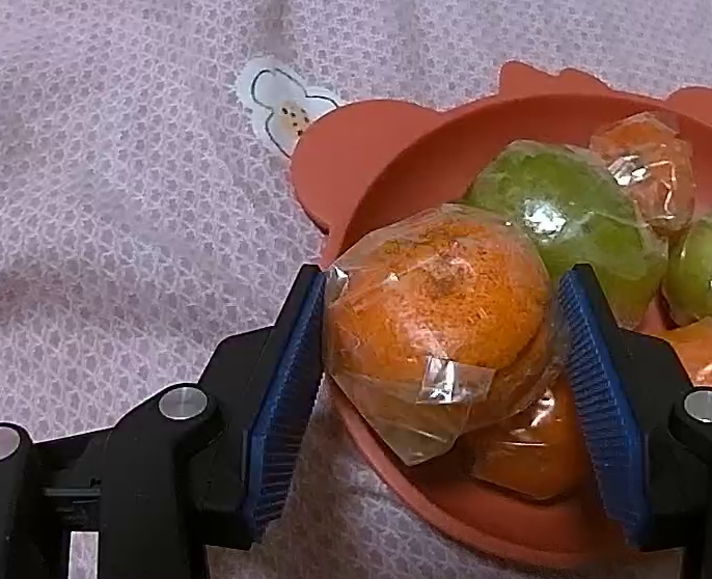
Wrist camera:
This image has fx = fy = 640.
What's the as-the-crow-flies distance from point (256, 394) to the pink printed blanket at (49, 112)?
11.0 cm.
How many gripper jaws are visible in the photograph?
There are two gripper jaws visible.
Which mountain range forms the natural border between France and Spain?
The Pyrenees
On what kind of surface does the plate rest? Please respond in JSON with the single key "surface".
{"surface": "patterned fabric"}
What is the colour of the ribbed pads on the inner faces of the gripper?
The ribbed pads are blue.
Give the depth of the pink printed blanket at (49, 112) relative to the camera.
15.3 cm.
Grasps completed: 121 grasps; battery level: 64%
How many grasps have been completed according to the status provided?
A total of 121 grasps have been completed.
